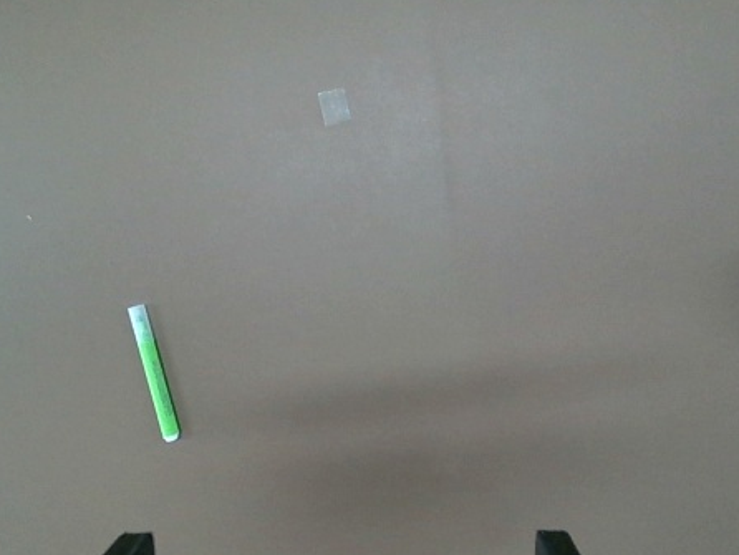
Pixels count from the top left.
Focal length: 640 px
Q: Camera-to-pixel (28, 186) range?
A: Its depth is about 23.7 inches.
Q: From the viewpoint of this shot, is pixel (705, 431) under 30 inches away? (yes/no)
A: Yes
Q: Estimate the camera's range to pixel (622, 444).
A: Maybe 22.8 inches.
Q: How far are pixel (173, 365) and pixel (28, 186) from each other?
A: Approximately 8.3 inches.
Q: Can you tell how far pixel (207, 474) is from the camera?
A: That's 24.1 inches.
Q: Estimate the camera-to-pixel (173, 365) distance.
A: 23.8 inches, roughly.
